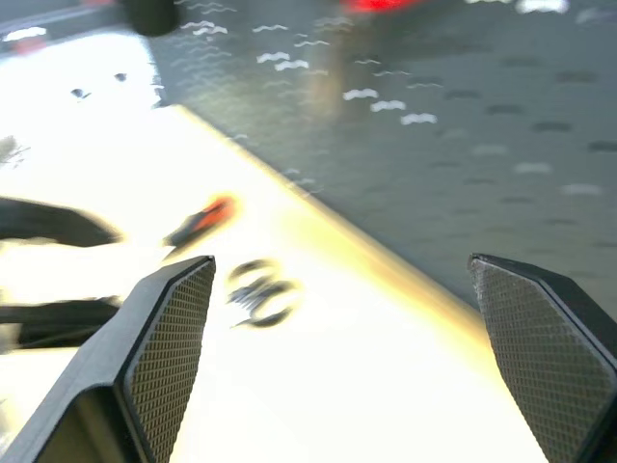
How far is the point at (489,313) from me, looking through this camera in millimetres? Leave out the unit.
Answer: 97
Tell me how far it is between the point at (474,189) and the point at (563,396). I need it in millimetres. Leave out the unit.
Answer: 178
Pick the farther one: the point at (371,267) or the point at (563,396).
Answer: point at (371,267)
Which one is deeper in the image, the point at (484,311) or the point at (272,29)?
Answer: point at (272,29)
